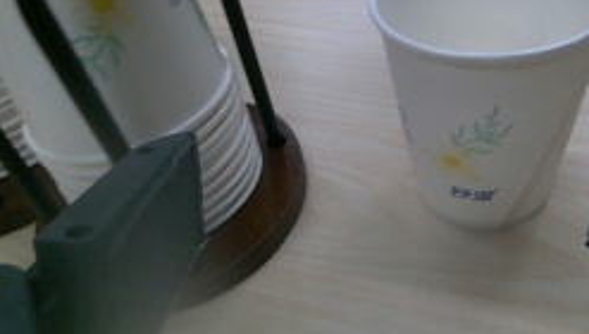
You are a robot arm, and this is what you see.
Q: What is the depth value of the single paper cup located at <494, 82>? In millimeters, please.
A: Looks like 128 mm.
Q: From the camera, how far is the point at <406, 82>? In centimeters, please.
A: 14.6 cm or so.
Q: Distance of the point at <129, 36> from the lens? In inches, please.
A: Estimated at 5.7 in.
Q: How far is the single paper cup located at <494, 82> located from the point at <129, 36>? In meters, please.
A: Straight line: 0.099 m.
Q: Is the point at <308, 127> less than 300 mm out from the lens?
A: yep
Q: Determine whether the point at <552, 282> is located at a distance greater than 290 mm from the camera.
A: nope
